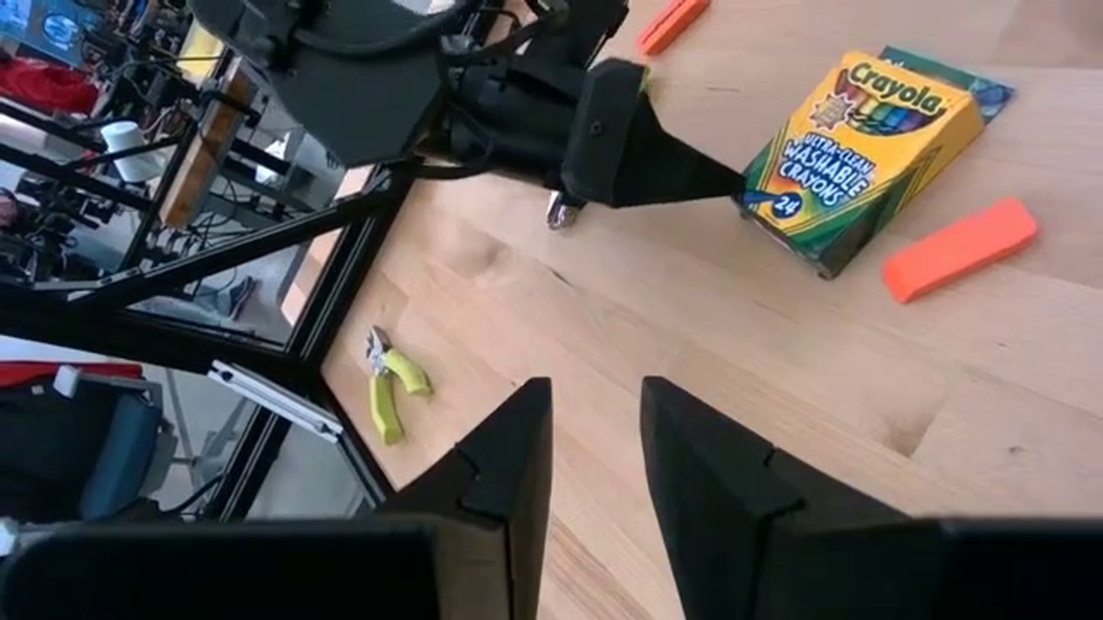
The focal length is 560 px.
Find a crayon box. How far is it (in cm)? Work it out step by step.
Pixel: (886, 121)
Edge pixels: (781, 240), (938, 65)
Size in pixels = √((938 − 781)² + (240 − 65)²) = 235 px
Actual size ≈ 11.8 cm
Depth = focal length × actual size / size in pixels = 560 × 11.8 / 235 = 28.1 cm
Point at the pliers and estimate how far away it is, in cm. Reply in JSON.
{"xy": [388, 362], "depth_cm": 51.5}
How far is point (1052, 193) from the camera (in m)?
0.236
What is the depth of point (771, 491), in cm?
6.3
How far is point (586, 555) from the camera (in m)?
0.335
